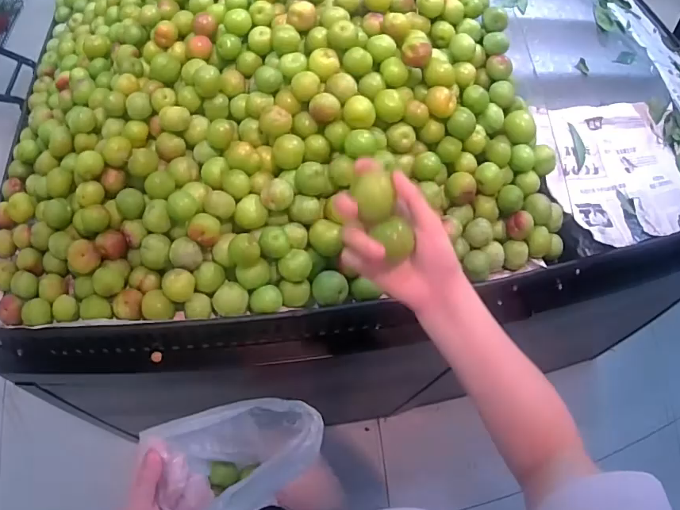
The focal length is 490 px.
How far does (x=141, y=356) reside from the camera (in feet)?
2.038

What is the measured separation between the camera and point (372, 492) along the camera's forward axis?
130.8 cm

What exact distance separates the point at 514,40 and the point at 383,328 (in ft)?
1.784

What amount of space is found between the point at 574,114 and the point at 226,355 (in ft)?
2.274

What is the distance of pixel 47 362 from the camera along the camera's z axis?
591 millimetres

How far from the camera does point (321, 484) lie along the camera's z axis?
4.273 ft

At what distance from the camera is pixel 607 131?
760 mm

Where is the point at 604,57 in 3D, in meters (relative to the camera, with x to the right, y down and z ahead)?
(0.538, -0.346, 0.795)

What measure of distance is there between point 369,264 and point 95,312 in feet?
1.134

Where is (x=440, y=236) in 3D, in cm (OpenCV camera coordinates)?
(8.3, -1.3, 39.6)

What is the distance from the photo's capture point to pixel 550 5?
777 millimetres

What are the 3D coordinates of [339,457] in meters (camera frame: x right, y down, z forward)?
(0.024, 0.585, 1.339)

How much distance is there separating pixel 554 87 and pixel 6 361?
98.2 centimetres

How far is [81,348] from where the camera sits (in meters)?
0.587

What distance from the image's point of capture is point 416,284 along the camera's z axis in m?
0.413

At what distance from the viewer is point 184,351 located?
2.081 ft
